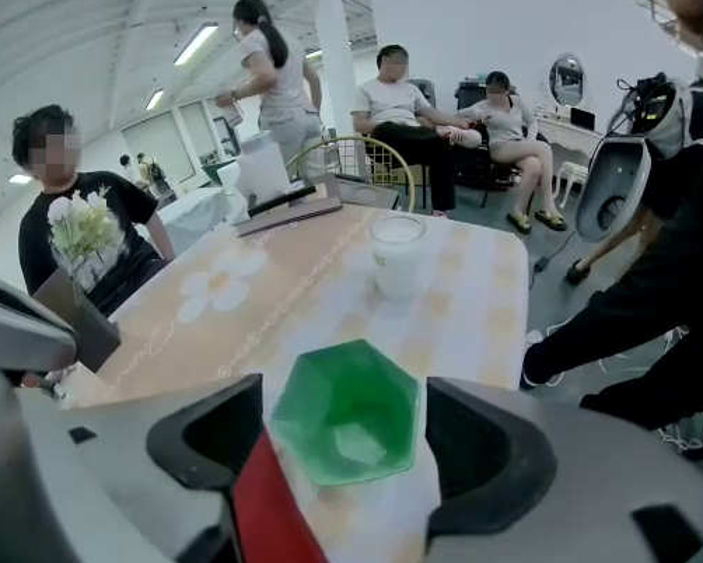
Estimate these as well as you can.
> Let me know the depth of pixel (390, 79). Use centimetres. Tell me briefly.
The distance between the lens and pixel (390, 79) is 114.2 centimetres.
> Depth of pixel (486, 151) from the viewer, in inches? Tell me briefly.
The camera sees pixel (486, 151) at a depth of 58.7 inches.
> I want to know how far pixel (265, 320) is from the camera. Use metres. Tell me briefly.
Along the camera's viewing axis, pixel (265, 320) is 0.246 metres out.
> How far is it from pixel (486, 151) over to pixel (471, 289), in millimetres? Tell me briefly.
The actual distance between pixel (486, 151) and pixel (471, 289) is close to 1990 millimetres.
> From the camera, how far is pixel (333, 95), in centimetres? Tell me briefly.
Measured from the camera, pixel (333, 95) is 174.4 centimetres away.
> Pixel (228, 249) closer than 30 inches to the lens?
yes
